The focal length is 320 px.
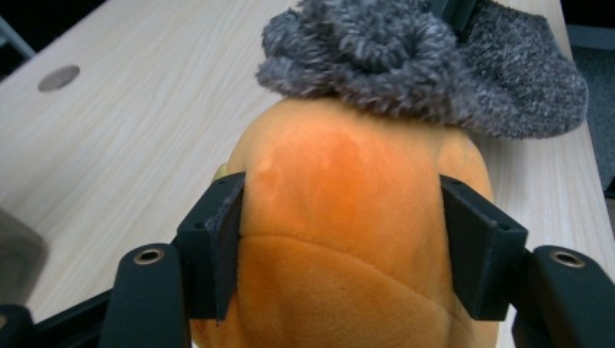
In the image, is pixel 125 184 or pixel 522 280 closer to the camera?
pixel 522 280

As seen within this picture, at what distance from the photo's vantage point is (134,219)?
0.746ft

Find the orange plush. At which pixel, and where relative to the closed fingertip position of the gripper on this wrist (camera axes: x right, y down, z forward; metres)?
(348, 232), offset (0.001, 0.007, -0.036)

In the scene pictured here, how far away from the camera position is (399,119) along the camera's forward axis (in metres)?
0.105

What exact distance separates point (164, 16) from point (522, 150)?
0.442 metres

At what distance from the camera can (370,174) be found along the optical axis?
0.265ft

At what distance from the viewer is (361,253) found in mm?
77

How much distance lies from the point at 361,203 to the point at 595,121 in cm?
127.7

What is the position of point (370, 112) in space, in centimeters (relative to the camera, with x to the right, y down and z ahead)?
(2.1, -2.0, 10.3)

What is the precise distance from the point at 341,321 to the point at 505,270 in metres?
0.039

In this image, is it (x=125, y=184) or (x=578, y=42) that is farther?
(x=578, y=42)

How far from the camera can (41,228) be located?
238 millimetres

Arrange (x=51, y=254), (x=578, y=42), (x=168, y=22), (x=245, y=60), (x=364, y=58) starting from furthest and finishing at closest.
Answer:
(x=578, y=42)
(x=168, y=22)
(x=245, y=60)
(x=51, y=254)
(x=364, y=58)

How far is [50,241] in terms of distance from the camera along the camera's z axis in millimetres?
229

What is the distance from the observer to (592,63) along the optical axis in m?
1.122

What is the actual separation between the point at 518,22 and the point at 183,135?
24.5 centimetres

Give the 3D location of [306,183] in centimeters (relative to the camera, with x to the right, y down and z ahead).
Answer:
(0.0, 0.2, 8.2)

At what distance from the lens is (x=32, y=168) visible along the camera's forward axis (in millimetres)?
280
